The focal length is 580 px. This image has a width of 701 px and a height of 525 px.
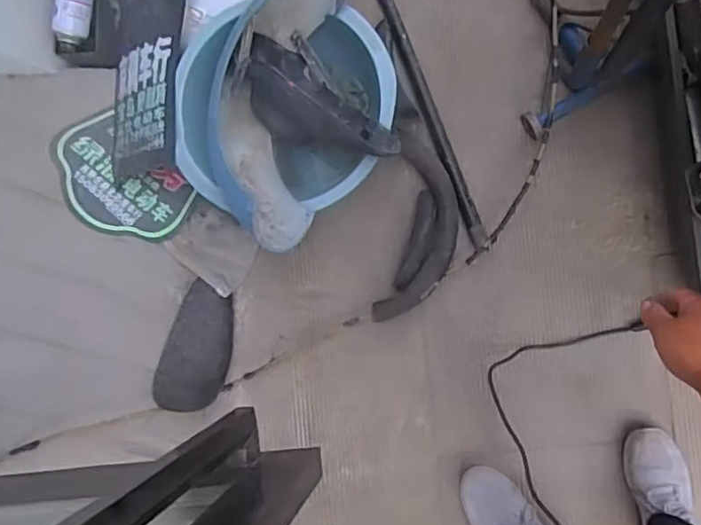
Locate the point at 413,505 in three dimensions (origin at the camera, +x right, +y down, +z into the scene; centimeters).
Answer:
(11.8, 42.0, 104.7)

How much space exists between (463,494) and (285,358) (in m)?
0.385

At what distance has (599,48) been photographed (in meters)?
0.797

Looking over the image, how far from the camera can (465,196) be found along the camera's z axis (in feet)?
3.225

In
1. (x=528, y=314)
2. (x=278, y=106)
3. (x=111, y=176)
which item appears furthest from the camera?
(x=111, y=176)

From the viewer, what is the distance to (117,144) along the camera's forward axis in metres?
1.077

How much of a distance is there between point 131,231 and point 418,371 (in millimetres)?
563

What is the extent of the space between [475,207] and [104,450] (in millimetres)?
762

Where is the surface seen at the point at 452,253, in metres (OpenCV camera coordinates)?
(0.179, -0.017, 0.986)

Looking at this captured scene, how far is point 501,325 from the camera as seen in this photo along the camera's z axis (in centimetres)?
99.2

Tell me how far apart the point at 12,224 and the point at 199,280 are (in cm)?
35.8

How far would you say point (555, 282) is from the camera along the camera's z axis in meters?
0.974

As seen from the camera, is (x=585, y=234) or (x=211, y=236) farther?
(x=211, y=236)

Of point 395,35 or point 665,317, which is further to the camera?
point 395,35

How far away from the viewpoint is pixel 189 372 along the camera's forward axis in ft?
3.356

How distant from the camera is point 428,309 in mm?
1013

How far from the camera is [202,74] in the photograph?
93.2 cm

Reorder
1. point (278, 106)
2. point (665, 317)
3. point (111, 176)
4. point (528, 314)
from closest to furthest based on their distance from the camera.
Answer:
1. point (665, 317)
2. point (278, 106)
3. point (528, 314)
4. point (111, 176)

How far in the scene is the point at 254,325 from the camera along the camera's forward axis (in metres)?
1.081

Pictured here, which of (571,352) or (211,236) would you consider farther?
(211,236)

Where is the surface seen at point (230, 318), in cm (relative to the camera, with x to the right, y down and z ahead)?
(-19.9, 9.4, 106.6)

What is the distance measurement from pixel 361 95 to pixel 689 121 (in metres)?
0.536

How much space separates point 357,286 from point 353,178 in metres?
0.242
